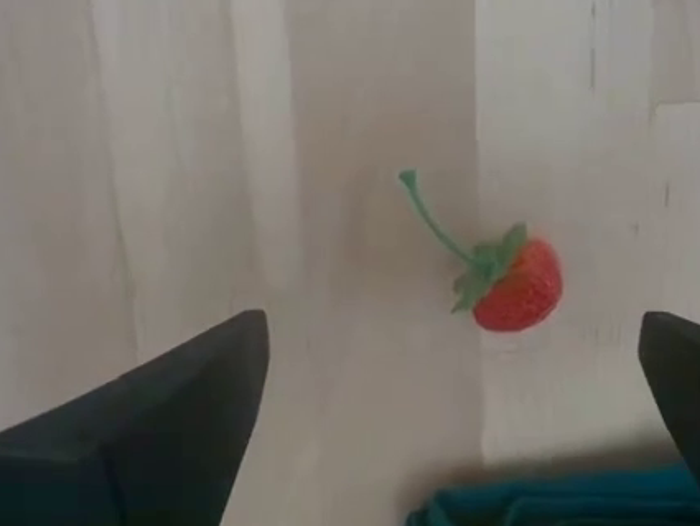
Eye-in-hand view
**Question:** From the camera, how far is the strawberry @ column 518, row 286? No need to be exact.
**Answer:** Roughly 13 centimetres

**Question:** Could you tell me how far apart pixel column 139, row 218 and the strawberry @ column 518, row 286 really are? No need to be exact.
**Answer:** Roughly 10 centimetres

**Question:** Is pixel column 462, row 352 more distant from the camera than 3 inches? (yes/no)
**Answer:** Yes

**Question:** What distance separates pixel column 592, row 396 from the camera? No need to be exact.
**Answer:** Roughly 15 centimetres

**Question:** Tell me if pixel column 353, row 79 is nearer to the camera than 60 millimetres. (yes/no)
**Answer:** No

